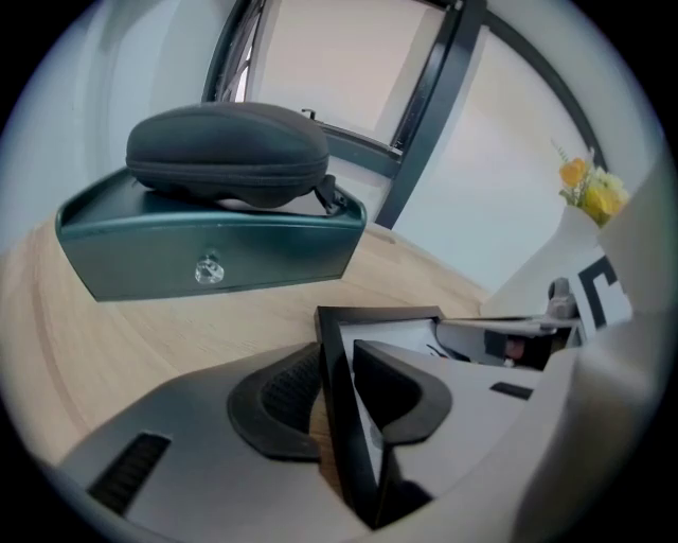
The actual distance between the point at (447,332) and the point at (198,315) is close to 0.215 m.
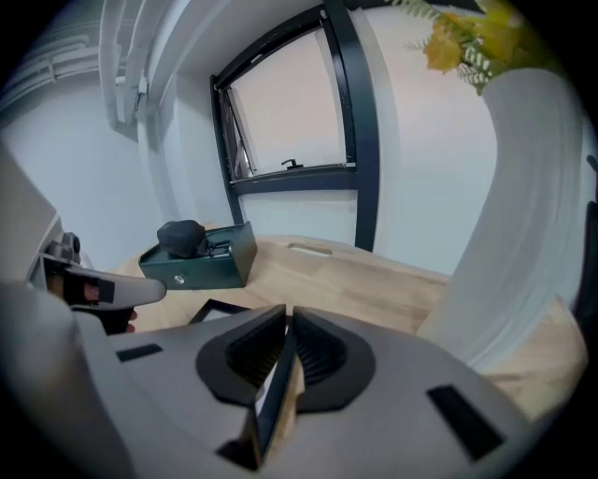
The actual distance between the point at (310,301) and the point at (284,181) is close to 0.621 m.
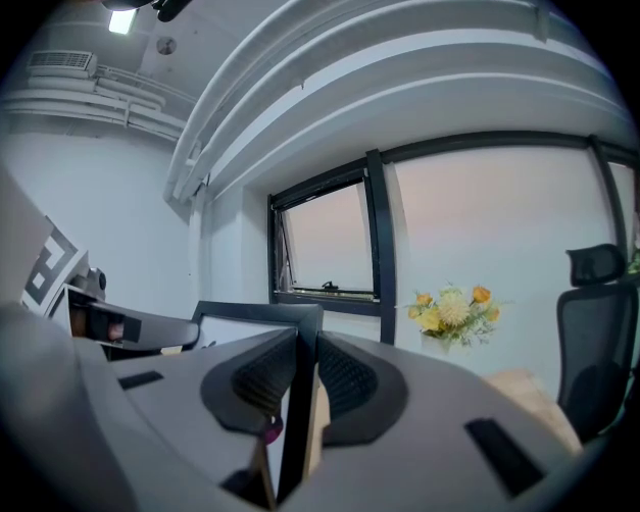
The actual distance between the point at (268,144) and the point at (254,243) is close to 0.741 m.
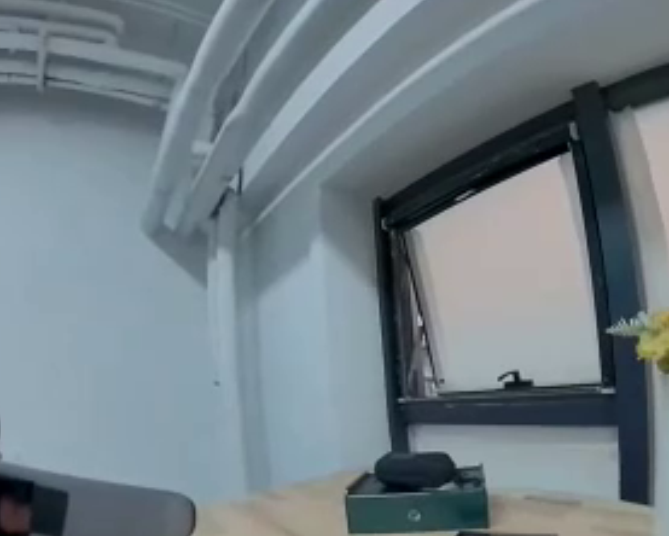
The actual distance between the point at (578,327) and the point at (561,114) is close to 0.648 m.
